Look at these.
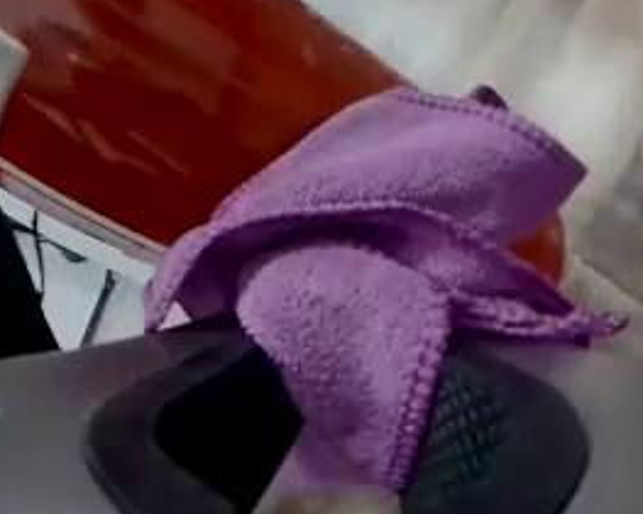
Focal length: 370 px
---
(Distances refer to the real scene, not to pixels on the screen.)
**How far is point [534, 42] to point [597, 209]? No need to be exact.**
0.15 m

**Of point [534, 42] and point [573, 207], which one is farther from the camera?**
point [534, 42]

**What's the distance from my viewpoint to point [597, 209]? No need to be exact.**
0.16 m

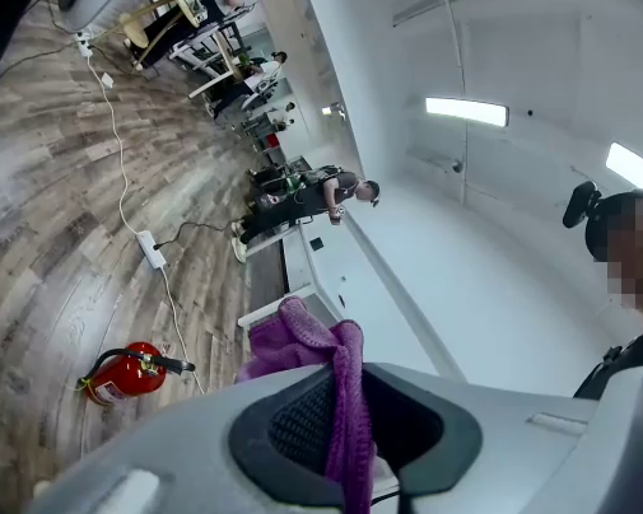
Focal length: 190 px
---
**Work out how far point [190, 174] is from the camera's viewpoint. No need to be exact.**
1.67 m

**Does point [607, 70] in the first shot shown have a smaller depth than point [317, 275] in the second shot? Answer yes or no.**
yes

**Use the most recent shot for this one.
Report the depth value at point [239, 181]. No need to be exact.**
3.03 m

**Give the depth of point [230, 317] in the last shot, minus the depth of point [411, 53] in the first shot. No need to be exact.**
1.00 m

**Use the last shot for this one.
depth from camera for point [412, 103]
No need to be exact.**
2.69 m

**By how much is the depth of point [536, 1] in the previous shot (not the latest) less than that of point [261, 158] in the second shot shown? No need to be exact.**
5.05 m

